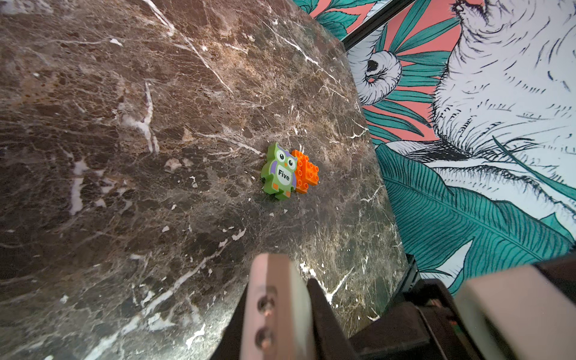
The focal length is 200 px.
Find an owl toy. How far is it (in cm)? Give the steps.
Position in the image: (279, 169)
Endpoints: (273, 194), (287, 151)
Apparent size = sqrt((287 - 273)^2 + (194 - 151)^2) = 45 px
Physical size ≈ 6.8 cm
Distance from the camera = focal length * physical size / apparent size = 200 * 6.8 / 45 = 30.2 cm
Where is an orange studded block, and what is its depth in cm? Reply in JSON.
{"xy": [307, 170], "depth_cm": 33.4}
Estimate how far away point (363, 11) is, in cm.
64.2
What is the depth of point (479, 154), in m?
0.54
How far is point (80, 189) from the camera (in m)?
0.15
